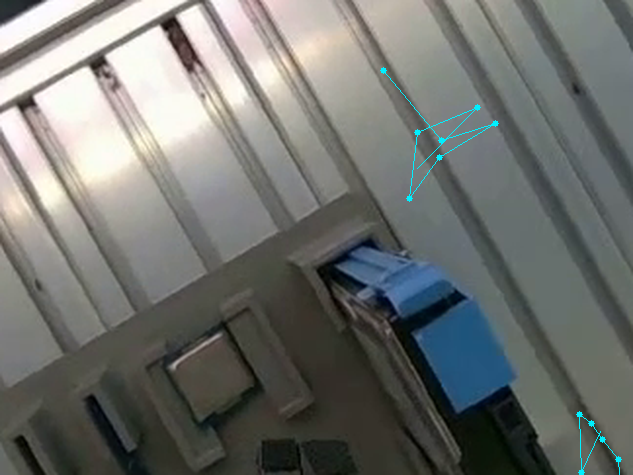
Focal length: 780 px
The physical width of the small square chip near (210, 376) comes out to 3.1 centimetres.
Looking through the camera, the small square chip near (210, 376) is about 35.7 centimetres away.
